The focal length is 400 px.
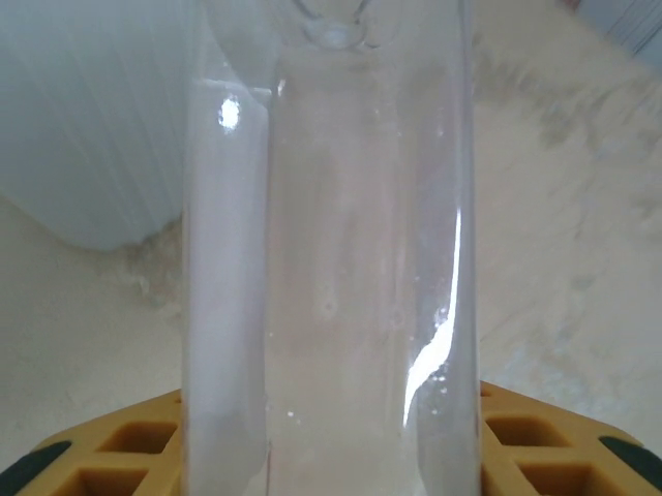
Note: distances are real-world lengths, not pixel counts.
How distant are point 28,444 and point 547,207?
45.3 cm

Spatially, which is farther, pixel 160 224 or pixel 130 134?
pixel 160 224

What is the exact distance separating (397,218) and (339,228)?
0.034 feet

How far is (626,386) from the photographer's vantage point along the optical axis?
1.049ft

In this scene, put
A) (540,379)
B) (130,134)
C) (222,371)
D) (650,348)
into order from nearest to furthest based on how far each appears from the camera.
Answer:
(222,371) < (130,134) < (540,379) < (650,348)

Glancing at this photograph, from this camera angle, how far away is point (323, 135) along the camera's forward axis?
0.233 ft

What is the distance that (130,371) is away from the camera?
0.278 metres

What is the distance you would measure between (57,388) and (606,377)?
410 millimetres

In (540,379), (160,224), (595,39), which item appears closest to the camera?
(160,224)

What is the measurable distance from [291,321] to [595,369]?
351mm

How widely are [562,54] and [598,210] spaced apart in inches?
8.58

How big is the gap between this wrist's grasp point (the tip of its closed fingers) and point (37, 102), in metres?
0.149

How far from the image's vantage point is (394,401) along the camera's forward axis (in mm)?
62

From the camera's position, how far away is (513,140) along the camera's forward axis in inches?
16.33

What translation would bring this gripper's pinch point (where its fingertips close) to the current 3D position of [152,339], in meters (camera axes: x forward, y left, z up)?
(0.195, 0.126, -0.033)

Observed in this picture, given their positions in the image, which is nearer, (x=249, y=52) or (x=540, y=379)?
(x=249, y=52)

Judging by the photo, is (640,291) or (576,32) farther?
(576,32)

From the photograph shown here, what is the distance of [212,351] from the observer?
0.063 m

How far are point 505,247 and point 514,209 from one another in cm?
4.4

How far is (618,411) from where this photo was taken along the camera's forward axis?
12.22 inches

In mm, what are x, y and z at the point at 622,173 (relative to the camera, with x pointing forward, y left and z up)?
(415, -308, 75)

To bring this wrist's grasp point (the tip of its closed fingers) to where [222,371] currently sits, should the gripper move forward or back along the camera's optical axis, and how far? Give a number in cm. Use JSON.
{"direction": "back", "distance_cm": 3.1}

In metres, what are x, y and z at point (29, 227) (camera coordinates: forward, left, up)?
(0.311, 0.232, 0.014)

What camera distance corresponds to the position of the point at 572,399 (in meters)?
0.310

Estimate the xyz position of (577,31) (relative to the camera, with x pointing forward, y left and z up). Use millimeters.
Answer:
(506, -318, 272)

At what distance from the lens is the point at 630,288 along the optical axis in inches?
14.10

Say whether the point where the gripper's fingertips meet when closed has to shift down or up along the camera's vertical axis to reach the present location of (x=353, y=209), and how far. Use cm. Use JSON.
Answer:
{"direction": "up", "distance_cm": 4.0}
